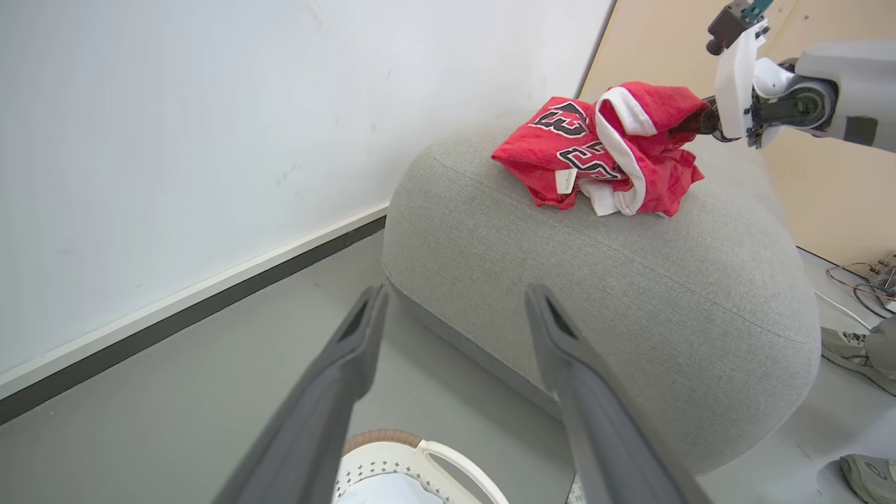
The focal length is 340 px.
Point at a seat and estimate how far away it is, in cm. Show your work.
Pixel: (630, 294)
Edges: (401, 179), (818, 348)
Size in the image = √((818 - 401)² + (348 - 179)²) = 450 px
Real size ≈ 51.6 cm
Distance = focal length × real size / size in the image = 340 × 51.6 / 450 = 39.0 cm
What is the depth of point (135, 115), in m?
0.354
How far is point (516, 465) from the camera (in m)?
0.488
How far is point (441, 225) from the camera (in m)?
0.453
